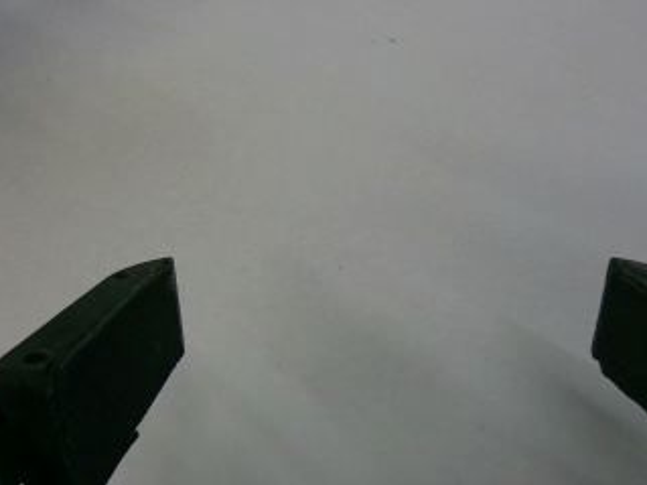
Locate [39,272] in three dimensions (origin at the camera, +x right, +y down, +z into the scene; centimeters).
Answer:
(-10.3, 1.1, 16.5)

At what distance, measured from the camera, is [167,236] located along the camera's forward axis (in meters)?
0.16

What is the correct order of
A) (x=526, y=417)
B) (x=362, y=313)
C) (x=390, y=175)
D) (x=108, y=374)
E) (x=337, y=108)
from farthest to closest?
(x=337, y=108) > (x=390, y=175) > (x=362, y=313) > (x=526, y=417) > (x=108, y=374)

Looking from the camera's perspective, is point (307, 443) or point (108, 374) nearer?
point (108, 374)

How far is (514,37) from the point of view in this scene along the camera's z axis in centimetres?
18.9

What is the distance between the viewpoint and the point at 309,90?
0.20 meters

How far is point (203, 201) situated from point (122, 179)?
0.04m

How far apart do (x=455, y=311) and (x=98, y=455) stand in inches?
3.65

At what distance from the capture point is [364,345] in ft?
0.41

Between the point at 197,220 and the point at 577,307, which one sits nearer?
the point at 577,307

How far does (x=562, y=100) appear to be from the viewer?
0.16m

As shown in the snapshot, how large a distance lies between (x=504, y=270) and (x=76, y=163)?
0.594 feet

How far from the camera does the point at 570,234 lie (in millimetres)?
131

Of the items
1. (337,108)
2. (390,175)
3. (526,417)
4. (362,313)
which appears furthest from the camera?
(337,108)

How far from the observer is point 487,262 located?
0.431ft

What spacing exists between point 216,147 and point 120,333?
4.98 inches

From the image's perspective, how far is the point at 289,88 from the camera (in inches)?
7.83

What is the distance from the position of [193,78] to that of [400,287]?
0.504 ft

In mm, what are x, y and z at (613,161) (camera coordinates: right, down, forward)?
(98, -27, 143)

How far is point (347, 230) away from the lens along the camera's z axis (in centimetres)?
14.9

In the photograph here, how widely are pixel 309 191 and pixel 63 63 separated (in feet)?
0.60

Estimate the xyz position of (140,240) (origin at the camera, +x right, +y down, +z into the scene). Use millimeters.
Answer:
(-66, -1, 164)
